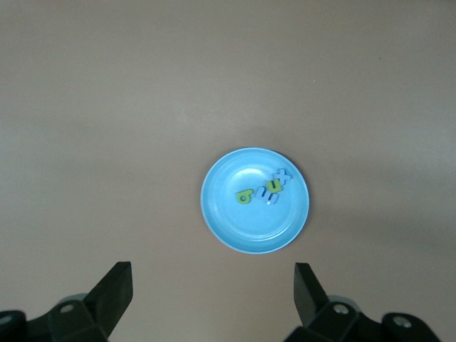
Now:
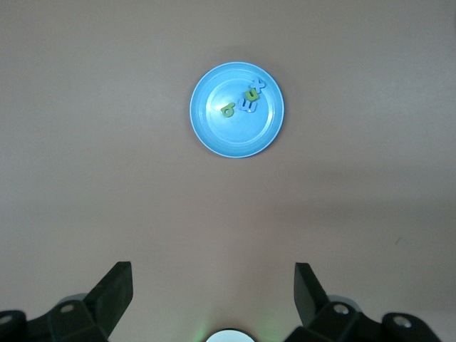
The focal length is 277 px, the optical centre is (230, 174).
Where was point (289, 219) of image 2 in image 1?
hidden
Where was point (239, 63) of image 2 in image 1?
[263, 150]
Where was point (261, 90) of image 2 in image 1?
[286, 182]
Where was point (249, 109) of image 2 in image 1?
[268, 200]
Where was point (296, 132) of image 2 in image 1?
[320, 233]
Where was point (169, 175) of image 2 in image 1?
[172, 254]
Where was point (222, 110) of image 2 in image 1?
[238, 195]
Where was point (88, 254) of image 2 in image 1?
hidden
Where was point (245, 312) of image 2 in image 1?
out of view
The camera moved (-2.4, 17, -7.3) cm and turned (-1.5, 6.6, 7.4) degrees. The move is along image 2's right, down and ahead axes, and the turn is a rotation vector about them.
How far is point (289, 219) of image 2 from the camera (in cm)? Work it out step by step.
Match in image 1: hidden, so can't triangulate
Depth ≈ 63.9 cm
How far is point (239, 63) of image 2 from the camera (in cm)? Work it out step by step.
Match in image 1: (263, 150)
Lens distortion: small
With the camera's turn undone = (263, 150) rotated by (1.5, -6.6, -7.4) degrees = (227, 141)
Parallax in y = 141 - 63 = 78 px
Pixels from centre = 141 - 174 = -33 px
Depth = (focal length * move down - pixels from centre * move ahead) / parallax = (277 * 17 - (-33) * (-7.3)) / 78 = (4709 - 240.9) / 78 = 4468.1 / 78 = 57.3 cm
